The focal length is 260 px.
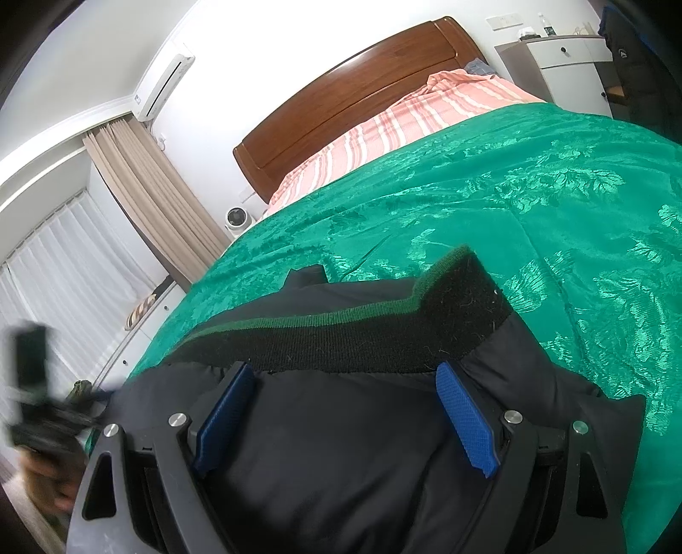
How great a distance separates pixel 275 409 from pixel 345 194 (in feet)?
2.04

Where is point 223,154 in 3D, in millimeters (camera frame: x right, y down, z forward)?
(-1054, -1212, 1908)

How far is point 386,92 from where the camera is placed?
1218mm

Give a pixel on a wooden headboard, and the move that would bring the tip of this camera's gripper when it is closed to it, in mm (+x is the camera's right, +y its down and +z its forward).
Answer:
(354, 85), offset (64, -1309, 1126)

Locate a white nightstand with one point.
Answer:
[563,64]

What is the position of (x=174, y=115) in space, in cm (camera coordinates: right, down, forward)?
(-165.7, -173.8, 173.5)

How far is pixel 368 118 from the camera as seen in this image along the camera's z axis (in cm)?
135.1

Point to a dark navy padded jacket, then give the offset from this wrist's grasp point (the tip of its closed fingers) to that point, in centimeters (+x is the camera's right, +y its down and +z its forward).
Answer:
[341,460], offset (-0.2, 2.3, -4.9)

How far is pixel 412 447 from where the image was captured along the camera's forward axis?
0.273 feet

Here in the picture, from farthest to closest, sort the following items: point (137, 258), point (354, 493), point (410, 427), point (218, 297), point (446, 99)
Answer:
point (137, 258)
point (446, 99)
point (218, 297)
point (410, 427)
point (354, 493)

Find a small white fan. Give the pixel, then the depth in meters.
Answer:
(235, 220), 2.148 meters

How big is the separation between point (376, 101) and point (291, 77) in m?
0.67

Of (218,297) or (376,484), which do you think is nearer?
(376,484)

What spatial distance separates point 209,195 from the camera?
2.25 m

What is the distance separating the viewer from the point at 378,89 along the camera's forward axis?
1229 millimetres

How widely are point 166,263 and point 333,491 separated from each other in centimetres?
258.9

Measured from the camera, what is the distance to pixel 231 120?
1.69m

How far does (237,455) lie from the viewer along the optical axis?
0.254 feet

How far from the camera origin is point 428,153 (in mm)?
532

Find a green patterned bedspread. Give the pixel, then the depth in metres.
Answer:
[512, 192], 0.215 metres

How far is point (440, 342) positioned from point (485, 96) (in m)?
1.27

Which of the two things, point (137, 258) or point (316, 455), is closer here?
point (316, 455)
